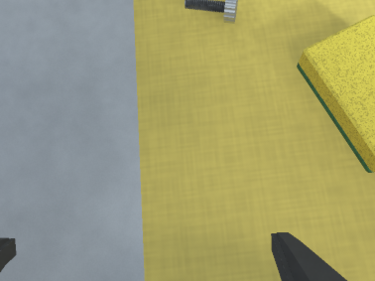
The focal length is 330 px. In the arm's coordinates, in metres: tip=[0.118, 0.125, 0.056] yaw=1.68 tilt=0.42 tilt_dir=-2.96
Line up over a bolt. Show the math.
Bolt: pixel (216, 6)
Going straight down, the gripper lands at: (184, 230)
Gap right in the picture ≈ 0.027 m
Gap up in the picture ≈ 0.165 m
Picture right, in the arm's axes = (cos(yaw), sin(yaw)) = (cos(1.68), sin(1.68)) = (-0.109, 0.994)
Picture up, in the arm's axes = (-sin(yaw), cos(yaw)) = (-0.994, -0.109)
Move = gap right × picture right + gap up × picture up = 0.027 × (-0.109, 0.994) + 0.165 × (-0.994, -0.109) = (-0.167, 0.009) m
Goal = tip + move = (0.118, 0.125) + (-0.167, 0.009) = (-0.049, 0.134) m
Length of the move = √((-0.167)² + 0.009²) = 0.167 m
Lined up before moving (within 0.02 m)? 0.167 ≥ 0.02, so no
